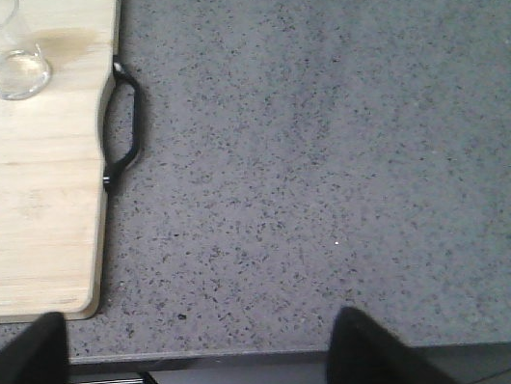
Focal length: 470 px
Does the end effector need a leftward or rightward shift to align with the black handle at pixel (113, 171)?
Confirmed: left.
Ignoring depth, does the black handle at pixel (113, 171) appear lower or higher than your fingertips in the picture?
The black handle at pixel (113, 171) is higher in the picture.
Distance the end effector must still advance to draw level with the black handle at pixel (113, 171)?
Around 20.1 cm forward.
